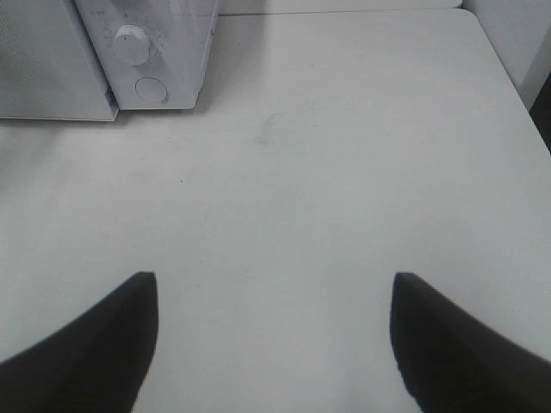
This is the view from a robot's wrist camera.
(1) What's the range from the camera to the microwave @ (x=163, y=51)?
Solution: Approximately 45.6 cm.
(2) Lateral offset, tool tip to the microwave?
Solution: Estimate: 11.1 cm left.
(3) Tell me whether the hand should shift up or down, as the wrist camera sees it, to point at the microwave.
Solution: Nudge it up.
